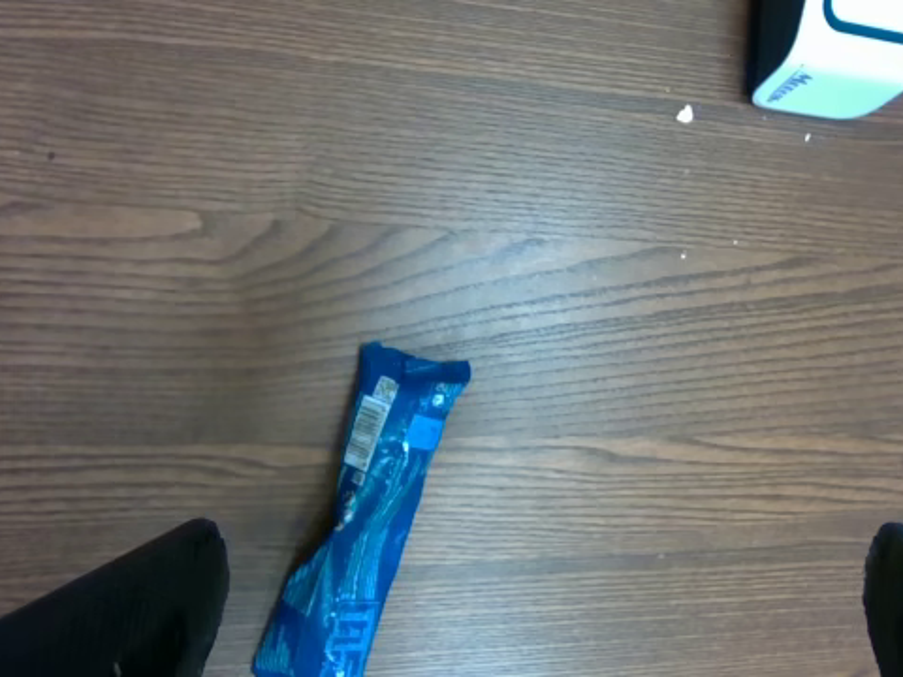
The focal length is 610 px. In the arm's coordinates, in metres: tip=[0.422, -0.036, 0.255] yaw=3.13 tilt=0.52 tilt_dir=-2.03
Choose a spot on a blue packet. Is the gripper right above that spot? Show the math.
Blue packet: at (316, 642)
Where the gripper would land: (427, 409)
Error right in the image ≈ -0.054 m
Error up in the image ≈ -0.120 m
Image right, in the arm's axes = (cos(yaw), sin(yaw)) = (cos(3.13), sin(3.13)) = (-1.000, 0.012)
Image up, in the arm's axes = (-sin(yaw), cos(yaw)) = (-0.012, -1.000)
Move = error right × image right + error up × image up = -0.054 × (-1.000, 0.012) + (-0.120) × (-0.012, -1.000) = (0.055, 0.119) m
New position = tip + move = (0.422, -0.036) + (0.055, 0.119) = (0.477, 0.083) m
Length of the move = √(0.055² + 0.119²) = 0.131 m
Lined up (within 0.02 m)? 0.131 ≥ 0.02, so no
